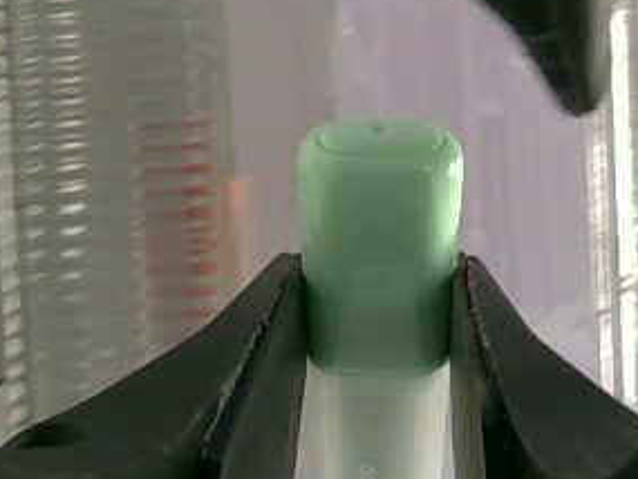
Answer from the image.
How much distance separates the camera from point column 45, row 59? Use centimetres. 20.4 centimetres.
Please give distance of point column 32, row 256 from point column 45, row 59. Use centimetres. 4.5 centimetres.
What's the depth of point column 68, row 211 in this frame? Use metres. 0.206 metres.
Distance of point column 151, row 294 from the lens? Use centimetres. 20.6 centimetres.
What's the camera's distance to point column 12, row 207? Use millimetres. 206 millimetres.
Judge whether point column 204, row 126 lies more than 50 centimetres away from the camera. No.
